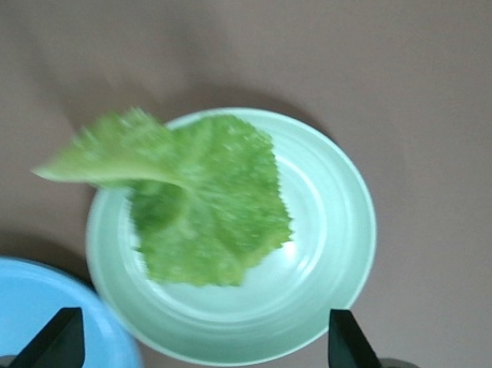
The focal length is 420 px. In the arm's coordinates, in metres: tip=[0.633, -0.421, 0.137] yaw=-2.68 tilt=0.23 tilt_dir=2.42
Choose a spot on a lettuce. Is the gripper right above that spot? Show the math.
Lettuce: pixel (208, 210)
Going straight down, the gripper lands at: (200, 213)
Offset right in the picture ≈ 0.006 m
Offset up in the picture ≈ 0.000 m
Picture right, in the arm's axes = (cos(yaw), sin(yaw)) = (cos(-2.68), sin(-2.68)) = (-0.895, -0.445)
Picture up, in the arm's axes = (-sin(yaw), cos(yaw)) = (0.445, -0.895)
Move = offset right × picture right + offset up × picture up = 0.006 × (-0.895, -0.445) + 0.000 × (0.445, -0.895) = (-0.005, -0.003) m
Goal = tip + move = (0.633, -0.421) + (-0.005, -0.003) = (0.628, -0.424) m
Length of the move = √((-0.005)² + (-0.003)²) = 0.006 m
Lined up (within 0.02 m)? 0.006 < 0.02, so yes
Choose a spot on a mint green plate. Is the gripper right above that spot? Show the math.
Mint green plate: pixel (256, 321)
Going straight down, the gripper lands at: (200, 213)
Offset right in the picture ≈ 0.039 m
Offset up in the picture ≈ -0.097 m
Picture right, in the arm's axes = (cos(yaw), sin(yaw)) = (cos(-2.68), sin(-2.68)) = (-0.895, -0.445)
Picture up, in the arm's axes = (-sin(yaw), cos(yaw)) = (0.445, -0.895)
Move = offset right × picture right + offset up × picture up = 0.039 × (-0.895, -0.445) + (-0.097) × (0.445, -0.895) = (-0.078, 0.069) m
Goal = tip + move = (0.633, -0.421) + (-0.078, 0.069) = (0.555, -0.352) m
Length of the move = √((-0.078)² + 0.069²) = 0.104 m
Lined up (within 0.02 m)? 0.104 ≥ 0.02, so no
